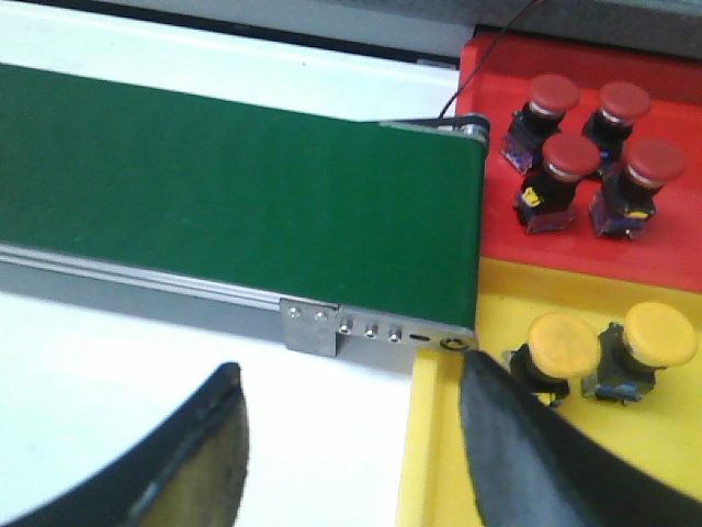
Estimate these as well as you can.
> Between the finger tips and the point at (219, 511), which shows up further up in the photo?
The finger tips
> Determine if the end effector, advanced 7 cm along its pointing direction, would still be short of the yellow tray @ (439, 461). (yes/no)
Yes
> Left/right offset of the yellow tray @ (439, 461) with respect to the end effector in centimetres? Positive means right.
+5.0
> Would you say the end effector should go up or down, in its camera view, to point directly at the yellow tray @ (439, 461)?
down
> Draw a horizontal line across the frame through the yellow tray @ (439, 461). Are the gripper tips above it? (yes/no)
Yes
